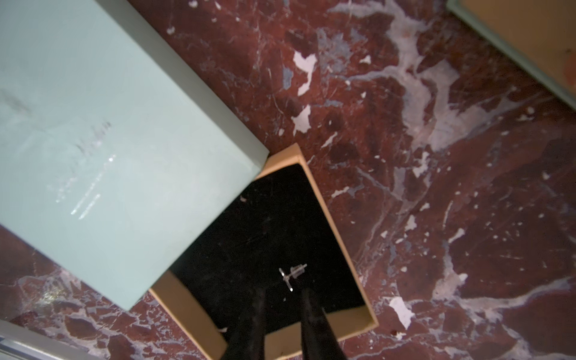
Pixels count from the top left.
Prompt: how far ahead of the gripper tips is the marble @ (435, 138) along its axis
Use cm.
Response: 3.8

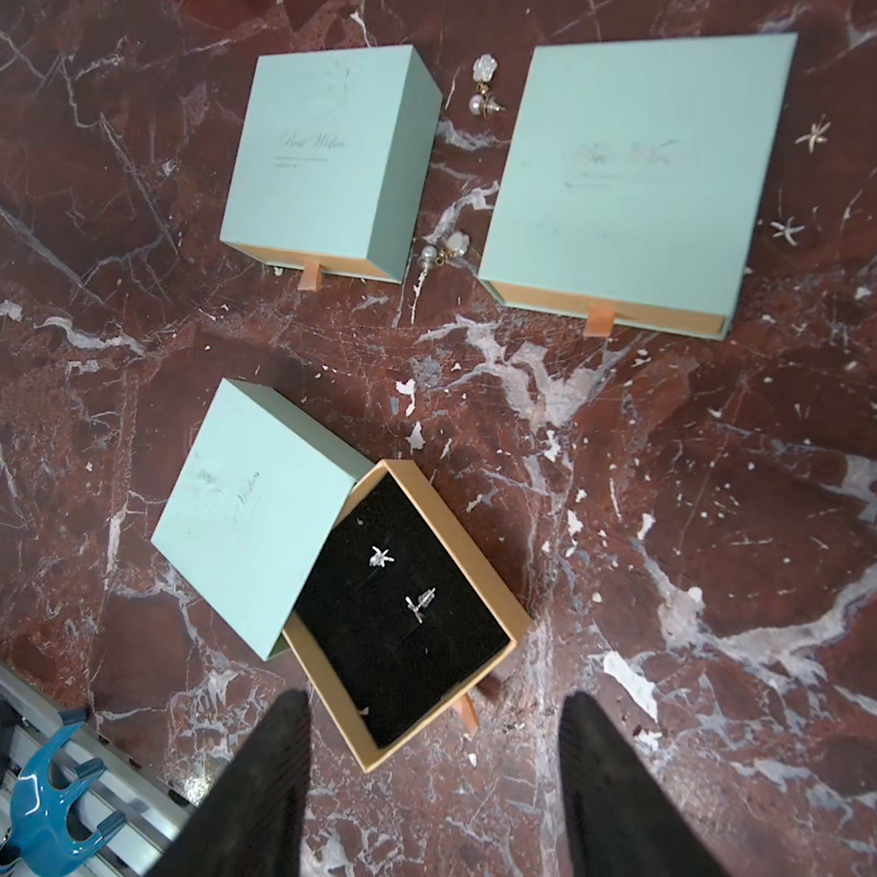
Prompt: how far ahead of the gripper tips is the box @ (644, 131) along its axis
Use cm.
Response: 14.9

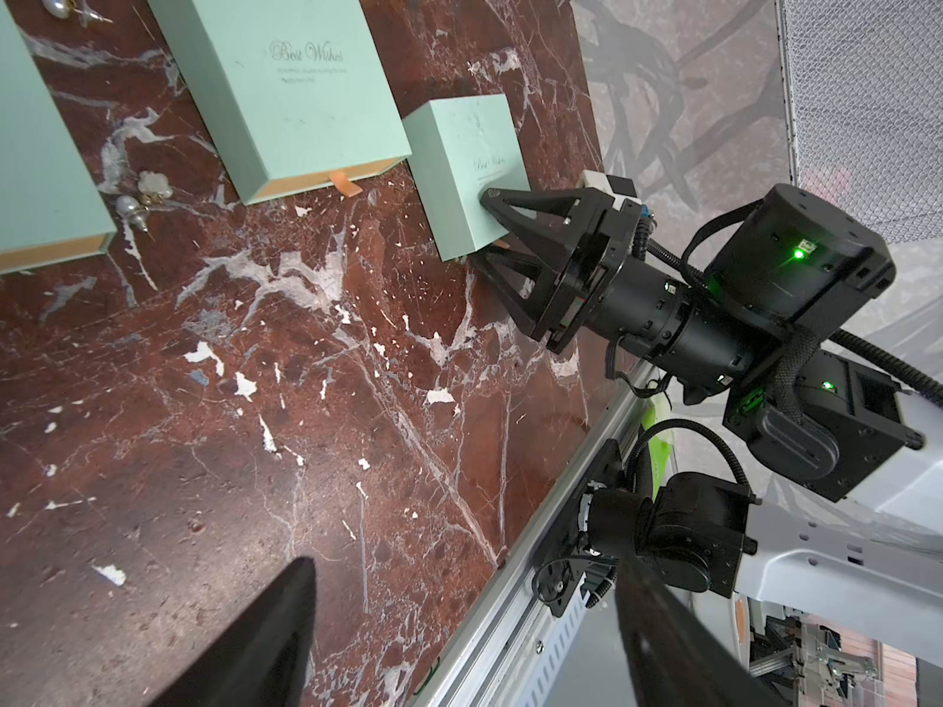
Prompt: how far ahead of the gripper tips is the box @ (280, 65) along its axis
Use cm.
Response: 15.3

